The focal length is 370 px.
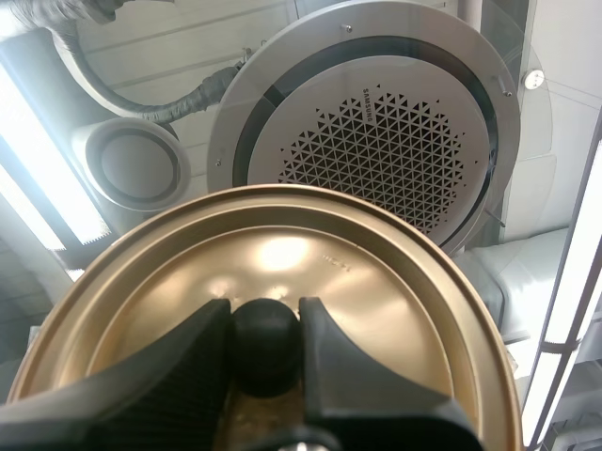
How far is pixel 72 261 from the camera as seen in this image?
1.292 meters

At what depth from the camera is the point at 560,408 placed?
244.3cm

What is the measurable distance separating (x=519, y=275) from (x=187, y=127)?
1587 mm

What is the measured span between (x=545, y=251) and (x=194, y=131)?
1.683m

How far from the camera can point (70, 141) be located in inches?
43.32

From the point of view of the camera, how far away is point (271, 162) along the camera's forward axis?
100.9cm

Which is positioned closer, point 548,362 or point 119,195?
point 119,195

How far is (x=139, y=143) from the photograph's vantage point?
109.1cm

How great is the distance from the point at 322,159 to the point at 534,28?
0.895 metres

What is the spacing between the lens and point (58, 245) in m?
1.244

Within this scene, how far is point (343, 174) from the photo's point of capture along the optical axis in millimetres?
1049

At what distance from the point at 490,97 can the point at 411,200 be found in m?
0.353

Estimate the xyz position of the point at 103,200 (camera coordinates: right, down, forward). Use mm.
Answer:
(-663, -78, 1182)

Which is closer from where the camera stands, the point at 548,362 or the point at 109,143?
the point at 109,143

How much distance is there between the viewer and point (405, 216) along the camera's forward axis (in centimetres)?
115.8

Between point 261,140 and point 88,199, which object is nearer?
point 261,140

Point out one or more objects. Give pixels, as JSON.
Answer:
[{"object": "gold lid", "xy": [283, 249]}]

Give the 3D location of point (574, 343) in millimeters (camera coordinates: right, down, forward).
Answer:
(1268, 567, 1722)
